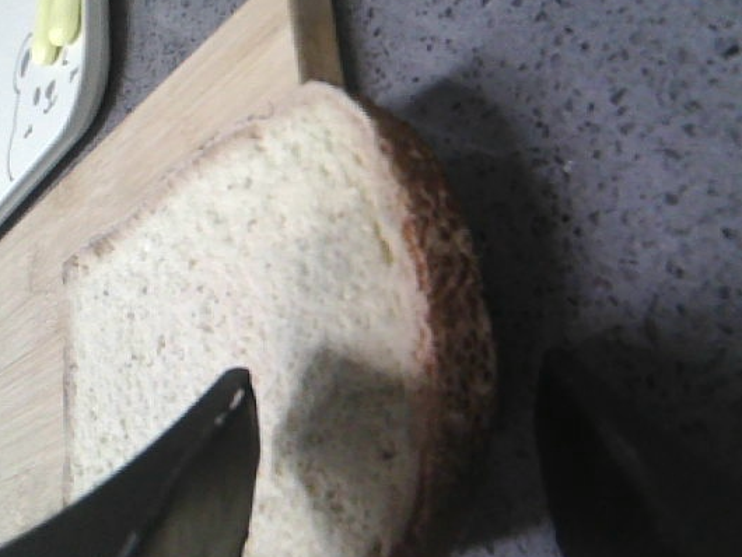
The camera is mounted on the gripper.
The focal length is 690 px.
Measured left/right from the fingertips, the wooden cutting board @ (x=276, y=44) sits 1.4 inches to the left.
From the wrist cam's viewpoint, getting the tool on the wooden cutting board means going up.
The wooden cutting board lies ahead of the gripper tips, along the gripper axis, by 3.8 inches.
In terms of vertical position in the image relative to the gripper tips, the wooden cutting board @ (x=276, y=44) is further up.
